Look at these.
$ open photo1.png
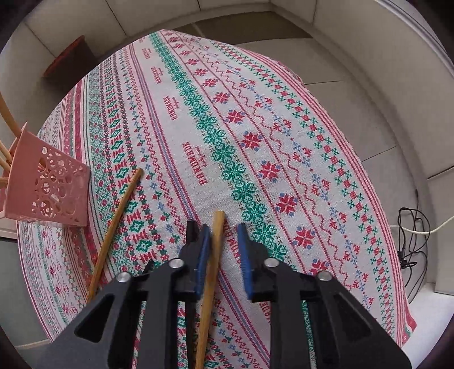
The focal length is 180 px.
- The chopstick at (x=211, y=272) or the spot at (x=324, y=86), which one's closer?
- The closer one is the chopstick at (x=211, y=272).
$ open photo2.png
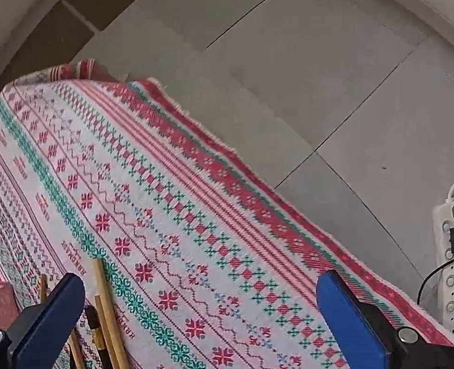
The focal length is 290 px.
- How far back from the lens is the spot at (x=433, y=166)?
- The spot at (x=433, y=166) sits about 38.3 cm away.
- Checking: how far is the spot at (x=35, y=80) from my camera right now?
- It's 34.2 cm away.
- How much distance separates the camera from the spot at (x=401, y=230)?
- About 38.7 cm.
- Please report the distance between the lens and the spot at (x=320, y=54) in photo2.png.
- Maybe 46.8 cm.
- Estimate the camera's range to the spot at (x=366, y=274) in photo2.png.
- Somewhere near 19.0 cm.
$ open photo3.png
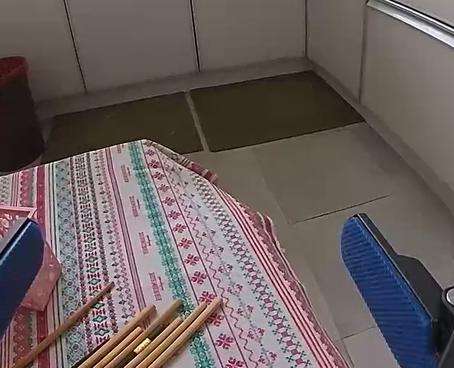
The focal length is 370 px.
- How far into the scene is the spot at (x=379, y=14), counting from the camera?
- I'd say 78.3 cm.
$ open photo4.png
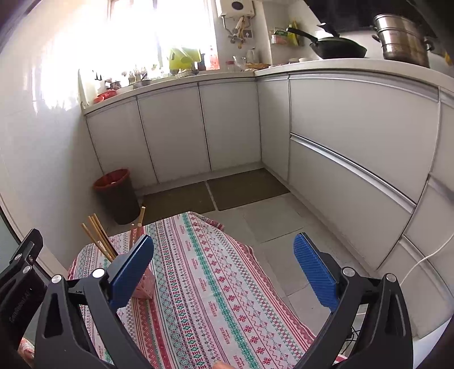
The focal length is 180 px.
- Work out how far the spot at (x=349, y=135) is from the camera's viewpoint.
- Around 48.5 cm.
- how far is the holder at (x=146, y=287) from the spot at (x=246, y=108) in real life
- 115.5 cm or so.
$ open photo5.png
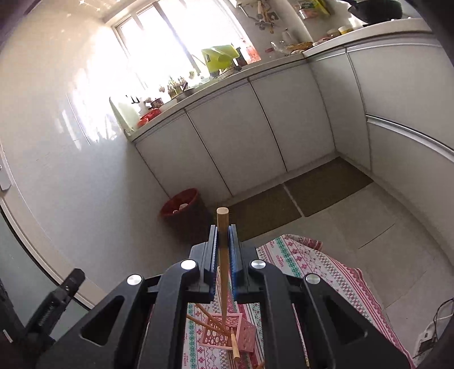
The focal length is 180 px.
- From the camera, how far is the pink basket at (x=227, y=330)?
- Depth: 26.0 cm.
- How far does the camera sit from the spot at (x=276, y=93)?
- The spot at (x=276, y=93) sits about 86.3 cm away.
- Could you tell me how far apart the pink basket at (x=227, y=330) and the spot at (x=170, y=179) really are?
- Roughly 99.1 cm in a straight line.
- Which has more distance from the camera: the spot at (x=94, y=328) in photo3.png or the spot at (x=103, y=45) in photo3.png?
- The spot at (x=103, y=45) in photo3.png is the more distant one.
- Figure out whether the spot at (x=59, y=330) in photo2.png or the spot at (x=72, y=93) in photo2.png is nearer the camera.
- That's the spot at (x=59, y=330) in photo2.png.
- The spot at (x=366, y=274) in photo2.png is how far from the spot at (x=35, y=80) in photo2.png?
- ~46.9 cm
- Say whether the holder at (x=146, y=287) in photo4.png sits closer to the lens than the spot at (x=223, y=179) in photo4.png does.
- Yes.
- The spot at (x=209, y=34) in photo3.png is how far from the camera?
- 116.8 cm.
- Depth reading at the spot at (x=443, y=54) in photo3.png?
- Looks like 61.6 cm.
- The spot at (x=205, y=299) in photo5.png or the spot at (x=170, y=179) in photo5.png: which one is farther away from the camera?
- Probably the spot at (x=170, y=179) in photo5.png.
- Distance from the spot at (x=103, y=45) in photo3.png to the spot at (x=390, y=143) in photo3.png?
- It's about 93.7 cm.
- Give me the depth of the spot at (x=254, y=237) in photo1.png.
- Maybe 12.0 cm.
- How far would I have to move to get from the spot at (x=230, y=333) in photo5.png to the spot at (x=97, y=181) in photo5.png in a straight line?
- Roughly 74.9 cm.
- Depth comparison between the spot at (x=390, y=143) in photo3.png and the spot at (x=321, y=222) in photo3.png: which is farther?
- That would be the spot at (x=390, y=143) in photo3.png.
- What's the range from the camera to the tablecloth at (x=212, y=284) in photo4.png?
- Close to 37.3 cm.
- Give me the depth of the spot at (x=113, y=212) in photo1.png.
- Depth: 13.9 cm.
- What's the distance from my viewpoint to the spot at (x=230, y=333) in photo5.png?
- Approximately 26.2 cm.
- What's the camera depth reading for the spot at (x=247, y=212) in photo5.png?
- Depth: 109.7 cm.
